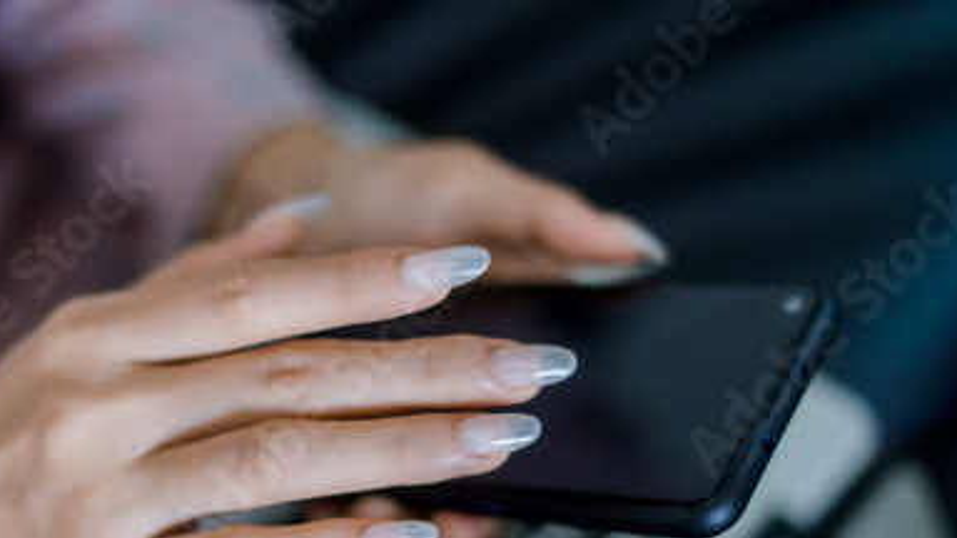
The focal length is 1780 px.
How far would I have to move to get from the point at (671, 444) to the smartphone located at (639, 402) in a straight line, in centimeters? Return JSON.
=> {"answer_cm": 1.9}
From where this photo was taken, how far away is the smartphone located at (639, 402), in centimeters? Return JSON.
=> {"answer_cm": 42.1}
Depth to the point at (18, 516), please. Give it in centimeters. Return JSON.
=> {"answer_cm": 40.7}
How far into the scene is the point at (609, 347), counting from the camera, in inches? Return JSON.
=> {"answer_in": 17.1}
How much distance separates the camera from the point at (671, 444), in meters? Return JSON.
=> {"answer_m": 0.405}
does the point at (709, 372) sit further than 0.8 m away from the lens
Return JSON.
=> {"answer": false}
